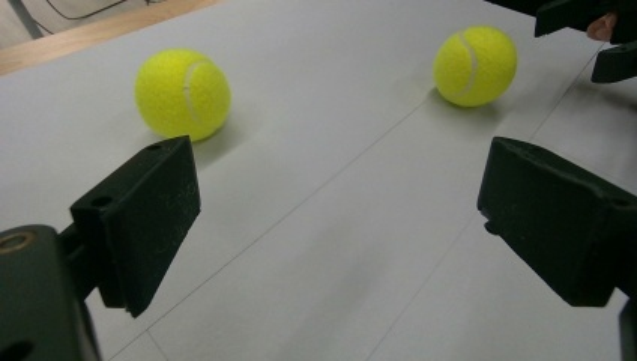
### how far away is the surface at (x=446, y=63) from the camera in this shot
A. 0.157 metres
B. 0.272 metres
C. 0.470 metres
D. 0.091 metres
B

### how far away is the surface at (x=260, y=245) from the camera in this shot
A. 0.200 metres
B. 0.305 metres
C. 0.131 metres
A

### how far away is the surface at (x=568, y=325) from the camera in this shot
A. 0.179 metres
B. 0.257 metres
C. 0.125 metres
A

